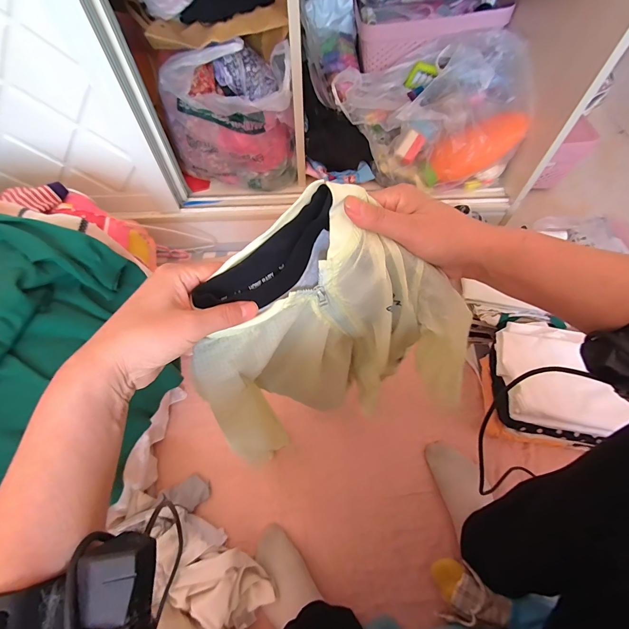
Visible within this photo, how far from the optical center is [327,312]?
0.300 meters

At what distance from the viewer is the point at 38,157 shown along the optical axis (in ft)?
2.250

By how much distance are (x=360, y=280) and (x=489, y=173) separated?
724mm

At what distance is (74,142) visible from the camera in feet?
2.168

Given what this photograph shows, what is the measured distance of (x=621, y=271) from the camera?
241 millimetres

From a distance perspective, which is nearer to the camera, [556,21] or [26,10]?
[26,10]

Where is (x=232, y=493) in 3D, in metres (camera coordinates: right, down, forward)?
(-0.153, 0.332, 0.597)

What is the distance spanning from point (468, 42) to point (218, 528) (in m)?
1.148

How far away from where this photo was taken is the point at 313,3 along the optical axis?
2.736 feet

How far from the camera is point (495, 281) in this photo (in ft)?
0.893

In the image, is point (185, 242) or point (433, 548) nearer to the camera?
point (433, 548)

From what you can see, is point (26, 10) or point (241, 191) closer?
point (26, 10)

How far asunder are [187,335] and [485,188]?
0.859 meters

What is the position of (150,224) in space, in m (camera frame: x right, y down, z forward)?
(-0.395, -0.217, 0.776)

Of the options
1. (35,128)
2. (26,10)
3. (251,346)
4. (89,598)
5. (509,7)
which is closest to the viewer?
(89,598)

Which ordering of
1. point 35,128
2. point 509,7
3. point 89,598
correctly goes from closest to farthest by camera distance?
point 89,598 → point 35,128 → point 509,7

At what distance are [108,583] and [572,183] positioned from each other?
4.336ft

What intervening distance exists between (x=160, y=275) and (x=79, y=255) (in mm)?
330

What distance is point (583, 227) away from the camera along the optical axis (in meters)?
0.744

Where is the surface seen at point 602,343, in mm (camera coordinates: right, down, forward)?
(223, 23, 249)

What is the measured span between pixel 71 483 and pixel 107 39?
2.249 ft

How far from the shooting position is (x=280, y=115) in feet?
2.348

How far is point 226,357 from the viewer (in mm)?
284
